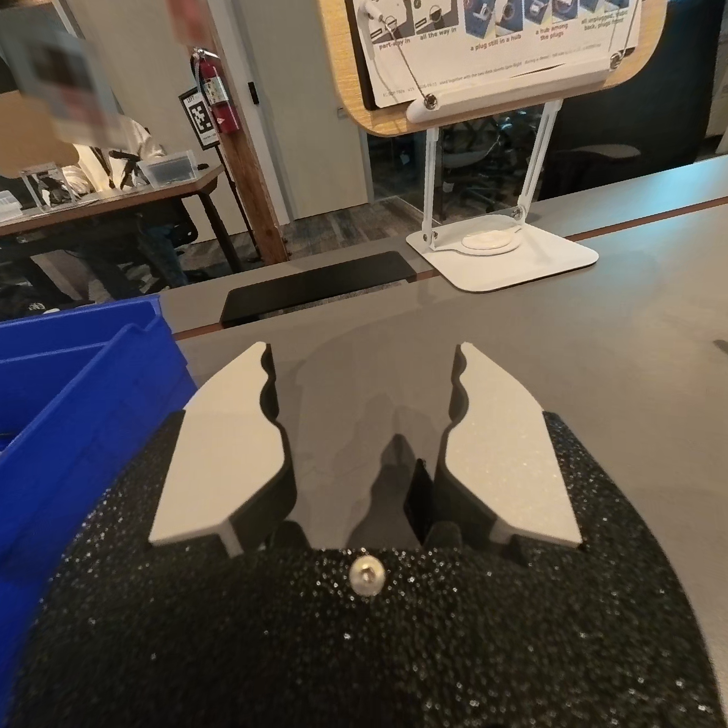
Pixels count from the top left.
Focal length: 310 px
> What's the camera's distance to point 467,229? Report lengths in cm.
46.4 centimetres
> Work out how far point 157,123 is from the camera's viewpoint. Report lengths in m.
2.743 metres
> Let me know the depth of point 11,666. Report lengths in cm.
10.2 centimetres
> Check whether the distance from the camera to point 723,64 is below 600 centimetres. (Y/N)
Y
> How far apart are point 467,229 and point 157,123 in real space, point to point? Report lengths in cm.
361.8 centimetres
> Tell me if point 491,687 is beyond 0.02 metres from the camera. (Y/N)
Y
